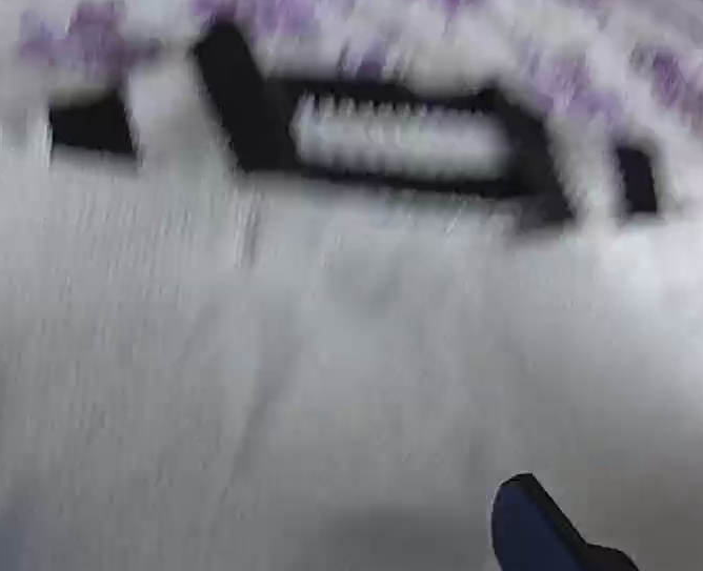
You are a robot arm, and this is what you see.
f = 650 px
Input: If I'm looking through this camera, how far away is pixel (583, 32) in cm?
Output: Approx. 29.5 centimetres
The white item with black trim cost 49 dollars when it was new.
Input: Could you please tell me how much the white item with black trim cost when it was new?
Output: 49 dollars
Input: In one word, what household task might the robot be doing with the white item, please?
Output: Folding
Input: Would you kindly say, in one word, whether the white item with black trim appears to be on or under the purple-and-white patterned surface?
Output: On
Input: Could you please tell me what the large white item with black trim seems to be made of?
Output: Soft fabric
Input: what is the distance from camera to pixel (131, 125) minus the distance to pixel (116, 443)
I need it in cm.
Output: Approx. 5.1 centimetres
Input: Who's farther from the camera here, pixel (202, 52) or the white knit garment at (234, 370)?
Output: Pixel (202, 52)
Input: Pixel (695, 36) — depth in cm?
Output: Approx. 33.6 centimetres
